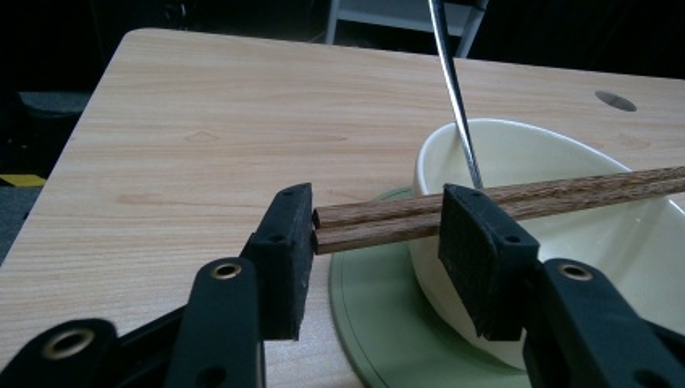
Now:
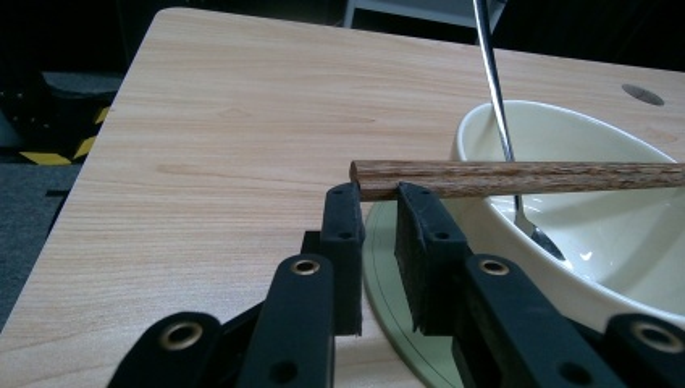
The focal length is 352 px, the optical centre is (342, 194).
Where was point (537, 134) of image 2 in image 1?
[504, 151]
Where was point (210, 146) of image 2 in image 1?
[175, 172]
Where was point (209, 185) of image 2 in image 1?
[172, 214]
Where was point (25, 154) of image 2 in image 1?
[2, 177]
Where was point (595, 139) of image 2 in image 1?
[561, 155]
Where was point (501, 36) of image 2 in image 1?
[478, 45]
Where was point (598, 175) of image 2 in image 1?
[563, 197]
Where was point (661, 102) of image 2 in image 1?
[634, 108]
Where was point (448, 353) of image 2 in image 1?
[418, 384]
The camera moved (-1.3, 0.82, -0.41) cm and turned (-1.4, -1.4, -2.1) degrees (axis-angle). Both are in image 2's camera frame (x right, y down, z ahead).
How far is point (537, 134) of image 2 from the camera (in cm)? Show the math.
In image 1: (504, 151)
Lens distortion: small
Without the rotation = (504, 151) rotated by (1.4, 1.4, 2.1) degrees = (517, 148)
Parallax in x = 517 - 537 = -20 px
Pixels from centre = 517 - 342 = 175 px
Depth = (focal length * move right - pixels from centre * move ahead) / parallax = (352 * (-1.3) - 175 * (-0.41)) / (-20) = (-457.6 - (-71.75)) / (-20) = -385.85 / (-20) = 19.3 cm
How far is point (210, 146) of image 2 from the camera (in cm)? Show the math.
In image 1: (175, 172)
Lens distortion: small
Without the rotation = (175, 172) rotated by (1.4, 1.4, 2.1) degrees = (186, 158)
Parallax in x = 186 - 210 = -24 px
Pixels from centre = 186 - 342 = -156 px
Depth = (focal length * move right - pixels from centre * move ahead) / parallax = (352 * (-1.3) - (-156) * (-0.41)) / (-24) = (-457.6 - 63.96) / (-24) = -521.56 / (-24) = 21.7 cm
